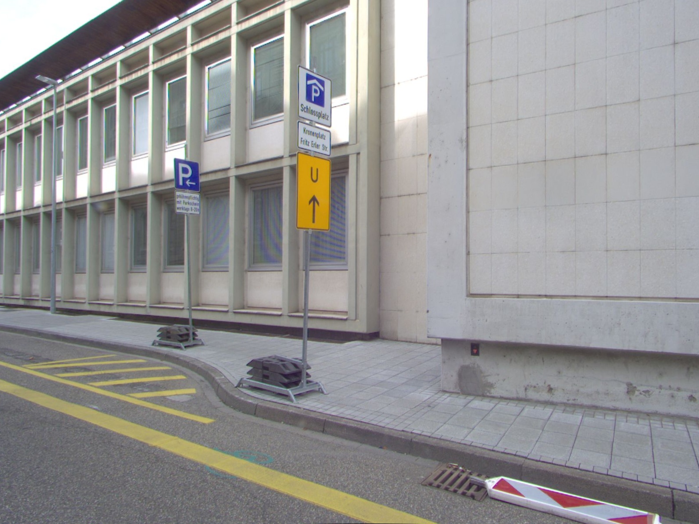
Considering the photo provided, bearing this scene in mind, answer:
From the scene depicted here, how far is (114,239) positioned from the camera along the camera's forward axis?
15836mm

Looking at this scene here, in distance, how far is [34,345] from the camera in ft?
32.9

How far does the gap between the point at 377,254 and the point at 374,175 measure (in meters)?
1.65

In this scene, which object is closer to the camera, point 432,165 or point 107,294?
point 432,165

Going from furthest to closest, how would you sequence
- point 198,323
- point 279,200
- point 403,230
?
point 198,323
point 279,200
point 403,230

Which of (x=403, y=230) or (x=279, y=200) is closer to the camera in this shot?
(x=403, y=230)

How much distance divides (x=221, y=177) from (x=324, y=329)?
17.2ft

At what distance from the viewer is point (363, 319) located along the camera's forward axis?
359 inches

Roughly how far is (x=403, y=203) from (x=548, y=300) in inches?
193

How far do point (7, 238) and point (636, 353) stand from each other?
26683 mm

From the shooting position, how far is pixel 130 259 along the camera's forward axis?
1506cm

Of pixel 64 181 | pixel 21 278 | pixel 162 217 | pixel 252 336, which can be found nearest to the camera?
pixel 252 336

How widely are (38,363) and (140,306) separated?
20.7ft

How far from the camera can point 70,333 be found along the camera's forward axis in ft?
36.7

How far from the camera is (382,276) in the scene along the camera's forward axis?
950 cm

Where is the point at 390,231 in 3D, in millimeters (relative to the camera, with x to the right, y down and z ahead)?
(906, -651, 9413)

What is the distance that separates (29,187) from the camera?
1955 cm

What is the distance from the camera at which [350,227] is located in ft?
30.8

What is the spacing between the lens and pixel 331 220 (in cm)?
562

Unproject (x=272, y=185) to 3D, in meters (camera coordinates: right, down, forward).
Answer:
(-1.97, -1.90, 11.25)

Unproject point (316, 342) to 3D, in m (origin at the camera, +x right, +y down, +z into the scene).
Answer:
(-0.71, 1.68, 9.29)

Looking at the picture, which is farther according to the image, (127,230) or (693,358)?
(127,230)

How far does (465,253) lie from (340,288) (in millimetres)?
4994
